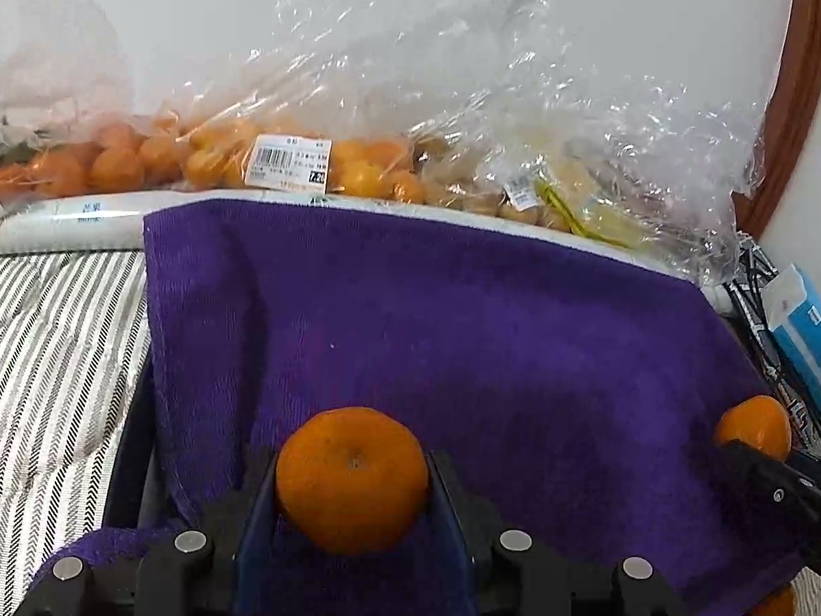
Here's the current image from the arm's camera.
Q: In the real world, how wide is the large orange seen at (x=352, y=470) in mm? Use a full sentence.
A: The width across the large orange seen at (x=352, y=470) works out to 38 millimetres.
Q: From where this photo was taken, how far away is the large orange seen at (x=352, y=470) in mm? Use a full sentence.
A: The large orange seen at (x=352, y=470) has a depth from the camera of 97 millimetres.
Q: distance camera the purple towel seen at (x=573, y=380)
[mm] Use a full sentence.
A: From the look of it, the purple towel seen at (x=573, y=380) is 191 millimetres from the camera.
Q: how far between the large orange seen at (x=352, y=470) and the purple towel seen at (x=573, y=380)
[mm] Use a full sentence.
A: A string stretched from the large orange seen at (x=352, y=470) to the purple towel seen at (x=573, y=380) would measure 146 millimetres.
